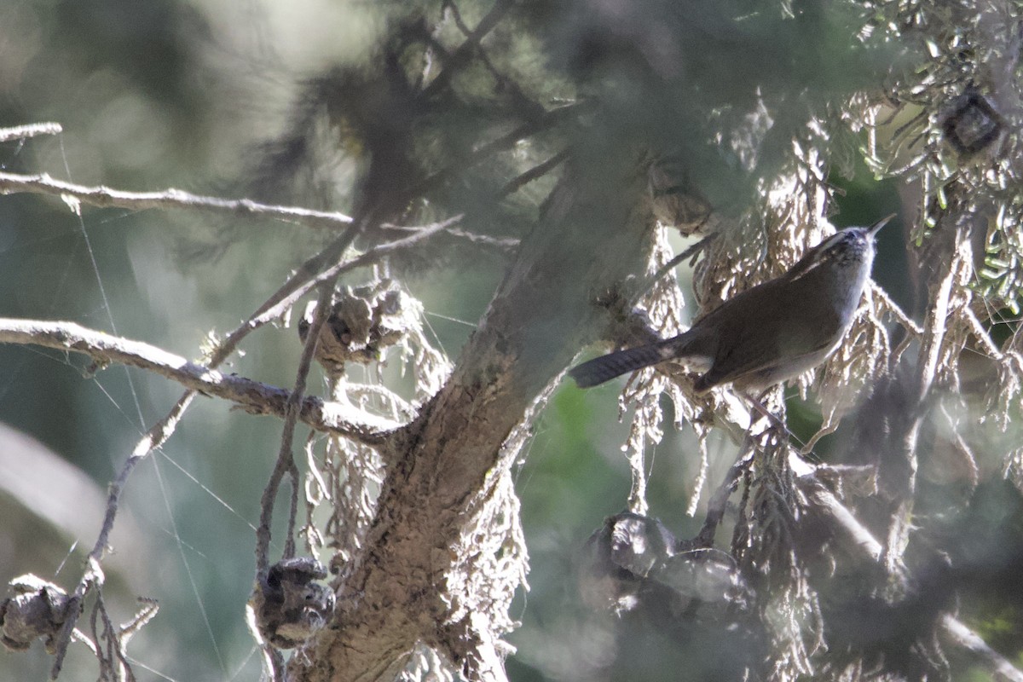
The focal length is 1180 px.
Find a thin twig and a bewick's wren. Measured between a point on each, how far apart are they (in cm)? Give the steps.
Thin twig: at (288, 436), depth ~ 37.0 cm
Bewick's wren: at (765, 322), depth ~ 44.3 cm
Offset across the image ~ 16.9 cm
Depth offset = 44.3 - 37.0 = 7.3 cm
Straight-line distance = sqrt(offset across the image**2 + depth offset**2) = sqrt(16.9**2 + 7.3**2) = 18.4 cm
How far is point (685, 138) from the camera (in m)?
0.269
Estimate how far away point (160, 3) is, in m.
0.249
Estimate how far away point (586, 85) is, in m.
0.264
